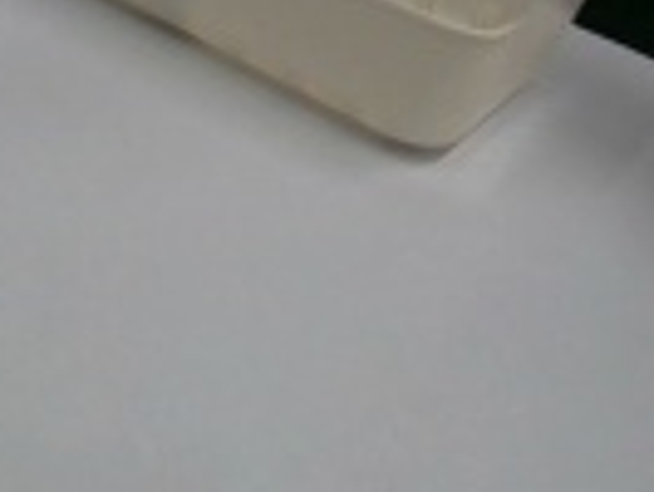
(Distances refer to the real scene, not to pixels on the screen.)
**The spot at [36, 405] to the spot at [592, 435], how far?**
I'd say 5.8 in.

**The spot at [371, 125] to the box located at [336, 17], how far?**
I'd say 1.6 in.

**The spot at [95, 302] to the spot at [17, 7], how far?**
I'd say 6.5 in.

